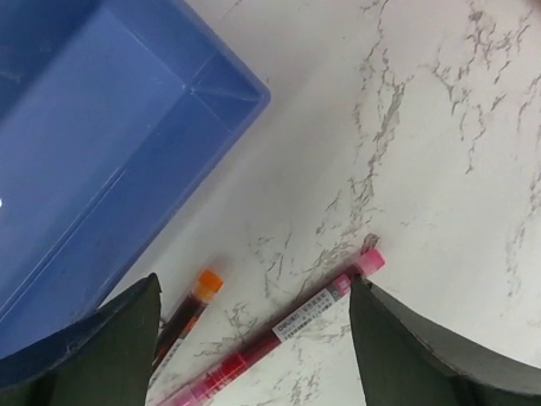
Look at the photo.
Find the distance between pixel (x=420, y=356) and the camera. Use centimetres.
8.3 centimeters.

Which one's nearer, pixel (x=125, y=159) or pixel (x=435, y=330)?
Pixel (x=435, y=330).

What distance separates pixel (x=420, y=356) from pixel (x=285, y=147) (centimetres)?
12.3 centimeters.

